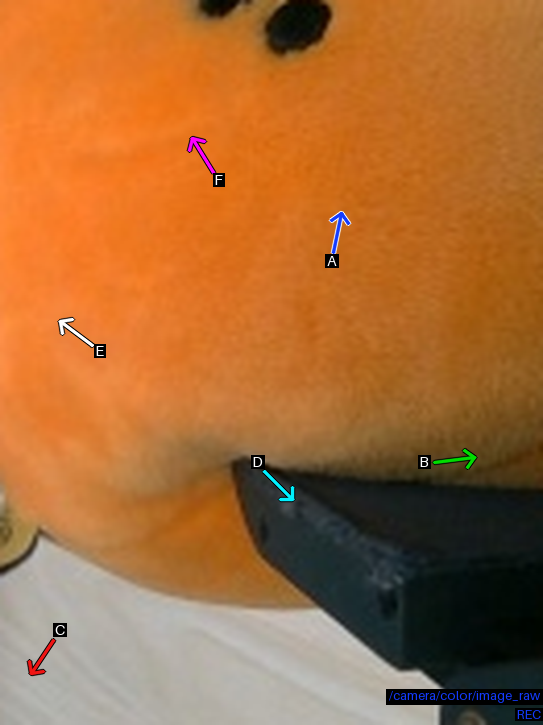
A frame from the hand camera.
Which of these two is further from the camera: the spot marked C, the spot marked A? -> the spot marked C
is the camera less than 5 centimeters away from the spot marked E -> no
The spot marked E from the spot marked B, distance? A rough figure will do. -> approx. 4 centimeters
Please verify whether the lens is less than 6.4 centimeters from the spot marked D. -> no
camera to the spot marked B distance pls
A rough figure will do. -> approx. 8 centimeters
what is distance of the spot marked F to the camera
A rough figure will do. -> approx. 8 centimeters
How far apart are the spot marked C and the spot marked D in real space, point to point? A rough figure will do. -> approx. 21 centimeters
